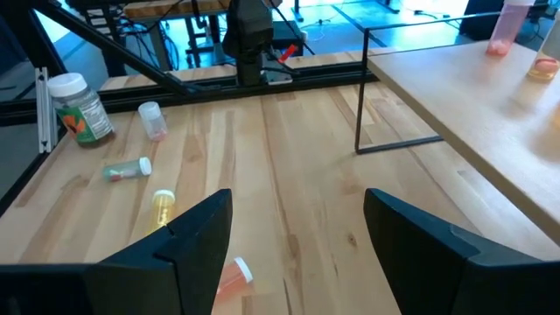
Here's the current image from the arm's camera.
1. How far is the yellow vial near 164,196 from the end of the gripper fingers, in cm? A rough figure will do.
I estimate 29 centimeters.
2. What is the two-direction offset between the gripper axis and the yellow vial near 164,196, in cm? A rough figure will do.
You'd move 15 centimeters to the left and 12 centimeters down.
